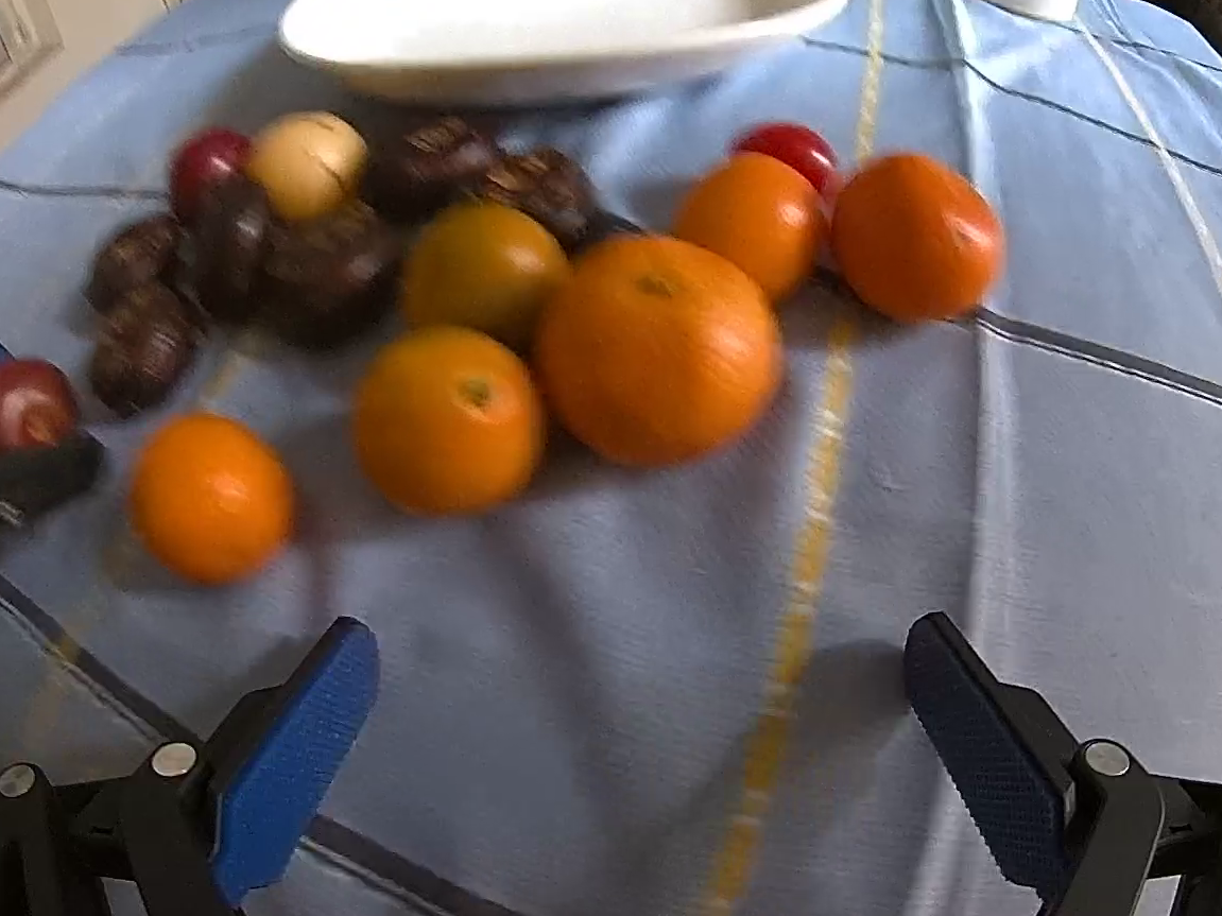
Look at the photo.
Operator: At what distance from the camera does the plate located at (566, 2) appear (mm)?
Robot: Roughly 270 mm.
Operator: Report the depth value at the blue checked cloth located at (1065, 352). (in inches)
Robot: Roughly 6.1 in.
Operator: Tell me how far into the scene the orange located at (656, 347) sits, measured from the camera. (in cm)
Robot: It's 11.5 cm away.
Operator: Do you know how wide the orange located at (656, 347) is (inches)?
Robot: I'd put it at 1.8 in.
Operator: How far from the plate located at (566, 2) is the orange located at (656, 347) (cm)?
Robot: I get 25.5 cm.
